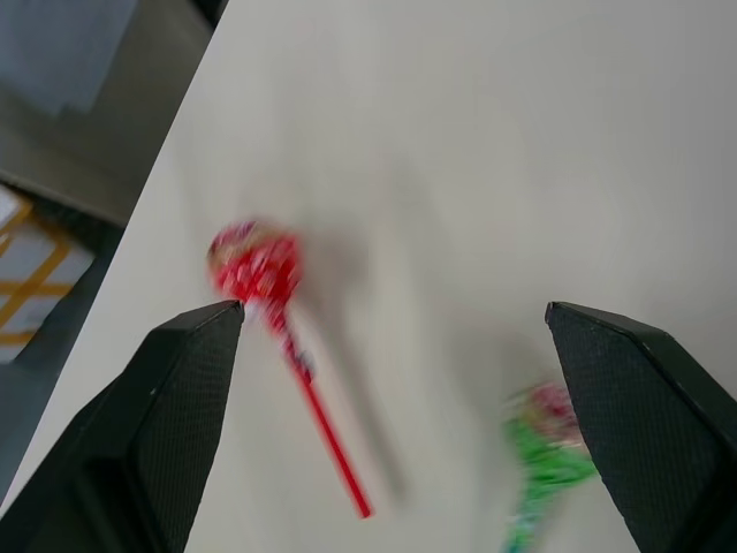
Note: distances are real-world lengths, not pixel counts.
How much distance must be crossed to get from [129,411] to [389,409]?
92 mm

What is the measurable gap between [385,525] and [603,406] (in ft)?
0.275

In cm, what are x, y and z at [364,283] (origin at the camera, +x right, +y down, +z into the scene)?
(-0.1, 0.2, 14.9)

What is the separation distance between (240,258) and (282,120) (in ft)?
0.176

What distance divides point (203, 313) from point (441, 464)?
0.087 m

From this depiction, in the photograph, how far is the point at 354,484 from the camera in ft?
0.445

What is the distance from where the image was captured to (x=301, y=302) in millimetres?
153

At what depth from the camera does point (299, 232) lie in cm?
15.6

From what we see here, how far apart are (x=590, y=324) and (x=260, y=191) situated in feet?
0.383

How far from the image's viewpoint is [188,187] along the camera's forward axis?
171mm

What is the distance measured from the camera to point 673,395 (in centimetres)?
6.5

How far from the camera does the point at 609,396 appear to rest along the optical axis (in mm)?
78

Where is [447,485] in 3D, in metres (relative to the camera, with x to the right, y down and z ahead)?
(0.023, 0.061, 0.133)

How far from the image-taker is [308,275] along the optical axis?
154mm

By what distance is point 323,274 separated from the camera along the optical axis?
153 millimetres

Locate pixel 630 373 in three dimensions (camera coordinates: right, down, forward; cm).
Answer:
(4.3, 1.6, 7.4)

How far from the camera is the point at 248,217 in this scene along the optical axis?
161 mm

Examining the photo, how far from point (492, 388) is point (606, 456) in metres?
0.055
